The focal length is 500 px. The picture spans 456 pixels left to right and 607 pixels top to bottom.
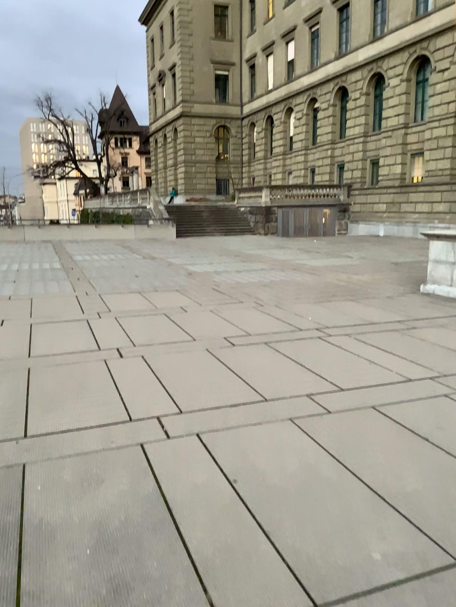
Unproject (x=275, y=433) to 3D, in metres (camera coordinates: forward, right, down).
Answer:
(3.60, 0.35, 0.98)

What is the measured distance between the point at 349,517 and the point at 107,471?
1438mm

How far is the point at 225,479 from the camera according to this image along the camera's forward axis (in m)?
2.99

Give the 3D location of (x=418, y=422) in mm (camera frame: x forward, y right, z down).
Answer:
(3811, 1444, 948)

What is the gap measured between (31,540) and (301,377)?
3.01m

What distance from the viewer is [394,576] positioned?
2.19 meters

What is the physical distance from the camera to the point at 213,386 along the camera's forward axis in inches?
181

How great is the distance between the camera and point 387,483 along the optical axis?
294 cm

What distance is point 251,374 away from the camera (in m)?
4.95

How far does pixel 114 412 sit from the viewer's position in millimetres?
3938

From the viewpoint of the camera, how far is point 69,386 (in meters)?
4.53

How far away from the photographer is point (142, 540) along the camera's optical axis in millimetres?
2410

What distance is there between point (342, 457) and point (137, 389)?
6.50ft

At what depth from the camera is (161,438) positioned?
3.54 meters

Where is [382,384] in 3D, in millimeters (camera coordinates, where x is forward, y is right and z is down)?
(4668, 1438, 810)

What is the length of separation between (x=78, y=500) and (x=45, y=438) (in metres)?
0.89

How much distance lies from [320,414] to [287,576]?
1.84 m

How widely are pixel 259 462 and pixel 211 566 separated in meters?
0.99
